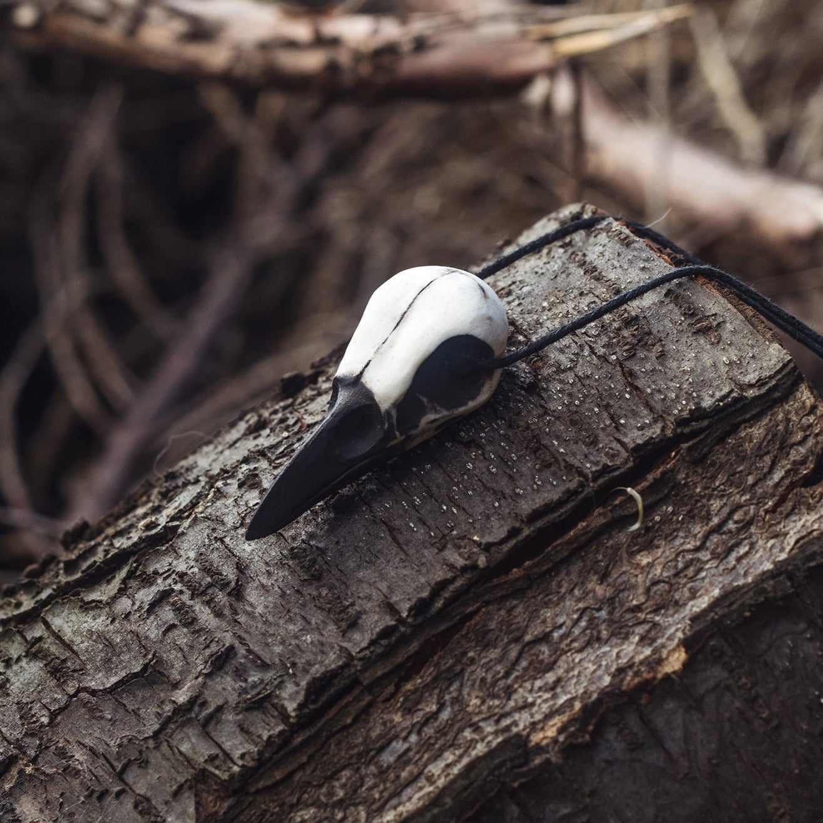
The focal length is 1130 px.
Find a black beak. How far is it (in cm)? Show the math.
Position in the image: (327, 459)
Edges: (251, 539), (376, 402)
Apparent size = √((376 − 251)² + (539 − 402)²) = 185 px
Physical size ≈ 2.7 cm
Depth = focal length × physical size ÷ apparent size = 1130 × 2.7 ÷ 185 = 16.5 cm
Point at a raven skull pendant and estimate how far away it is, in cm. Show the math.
Position in the image: (394, 384)
Edges: (258, 537), (485, 283)
Apparent size = √((485 − 258)² + (537 − 283)²) = 341 px
Physical size ≈ 5.0 cm
Depth = focal length × physical size ÷ apparent size = 1130 × 5.0 ÷ 341 = 16.6 cm
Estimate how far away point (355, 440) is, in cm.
16.6
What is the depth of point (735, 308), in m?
0.173
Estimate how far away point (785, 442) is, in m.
0.165
